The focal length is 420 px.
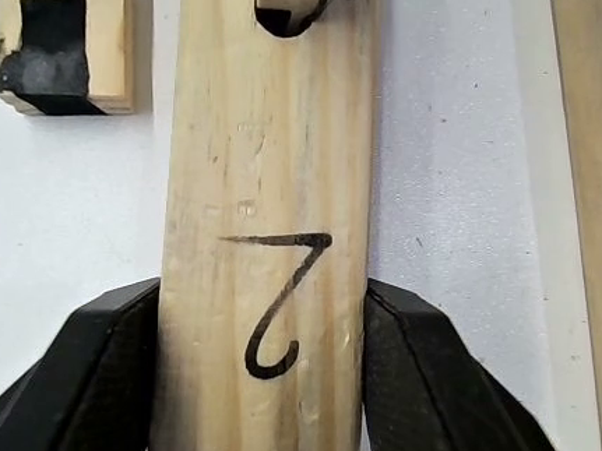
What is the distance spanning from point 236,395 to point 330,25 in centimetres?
6.7

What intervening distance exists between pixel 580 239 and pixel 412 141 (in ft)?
0.154

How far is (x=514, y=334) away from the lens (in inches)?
4.03

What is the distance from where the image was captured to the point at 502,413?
0.183 feet

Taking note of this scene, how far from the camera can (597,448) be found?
9.8 cm

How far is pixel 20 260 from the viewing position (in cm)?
9.8

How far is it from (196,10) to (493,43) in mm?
74

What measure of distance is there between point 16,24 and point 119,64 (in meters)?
0.025

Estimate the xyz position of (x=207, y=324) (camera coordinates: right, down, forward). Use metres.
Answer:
(-0.016, 0.017, 0.072)

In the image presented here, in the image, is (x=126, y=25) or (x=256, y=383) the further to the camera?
(x=126, y=25)

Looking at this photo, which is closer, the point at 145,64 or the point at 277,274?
the point at 277,274

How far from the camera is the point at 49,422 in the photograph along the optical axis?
49 millimetres

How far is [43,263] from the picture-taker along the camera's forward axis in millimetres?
98

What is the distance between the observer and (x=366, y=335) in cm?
7.7

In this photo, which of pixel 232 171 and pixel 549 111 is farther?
pixel 549 111

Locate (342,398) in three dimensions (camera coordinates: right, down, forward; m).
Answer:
(0.007, 0.030, 0.073)

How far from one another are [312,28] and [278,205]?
0.032 m

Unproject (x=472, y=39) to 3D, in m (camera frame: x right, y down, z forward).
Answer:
(0.042, -0.045, 0.111)

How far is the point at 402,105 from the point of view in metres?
0.100

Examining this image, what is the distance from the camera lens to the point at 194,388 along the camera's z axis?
70 millimetres
